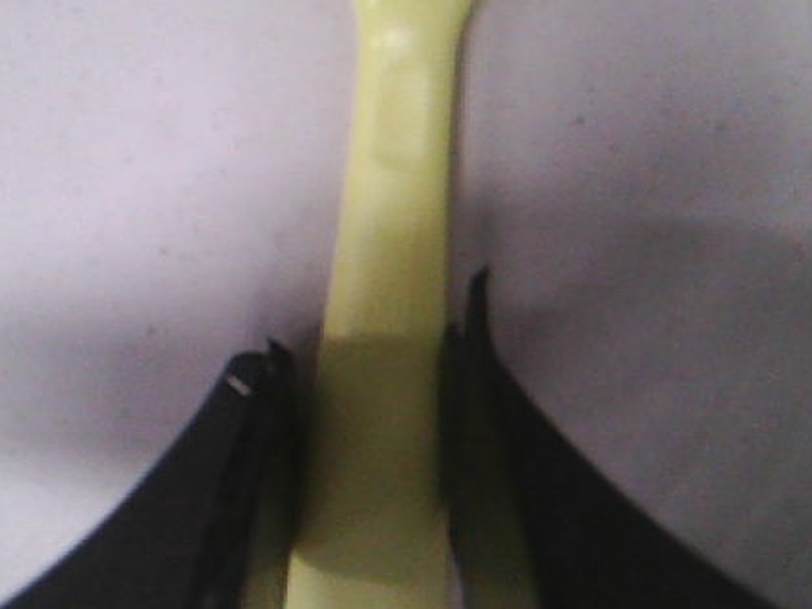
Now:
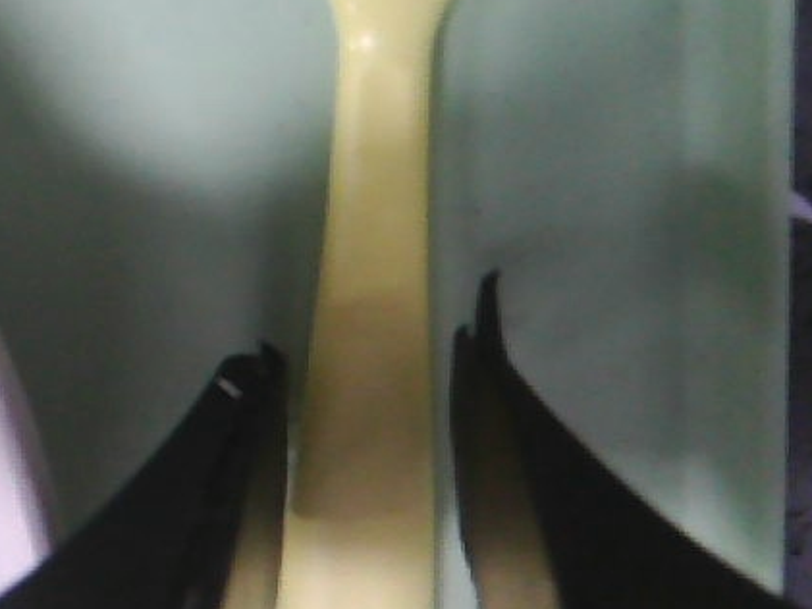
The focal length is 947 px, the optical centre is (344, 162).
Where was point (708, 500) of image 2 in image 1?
out of view
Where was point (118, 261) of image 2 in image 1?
out of view
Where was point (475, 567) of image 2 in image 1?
on the gripper
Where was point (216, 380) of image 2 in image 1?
on the gripper
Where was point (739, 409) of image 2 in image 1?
out of view
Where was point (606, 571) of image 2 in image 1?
on the gripper
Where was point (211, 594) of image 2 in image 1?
on the gripper
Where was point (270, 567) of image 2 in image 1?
on the gripper
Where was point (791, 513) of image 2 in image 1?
out of view
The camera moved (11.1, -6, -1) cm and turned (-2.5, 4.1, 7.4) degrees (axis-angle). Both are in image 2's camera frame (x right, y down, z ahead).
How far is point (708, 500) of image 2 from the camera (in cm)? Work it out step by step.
In image 1: out of view, so can't triangulate
Depth by eye: about 13.5 cm
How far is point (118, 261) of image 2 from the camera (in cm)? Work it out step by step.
In image 1: out of view, so can't triangulate
Depth by eye: about 12.8 cm
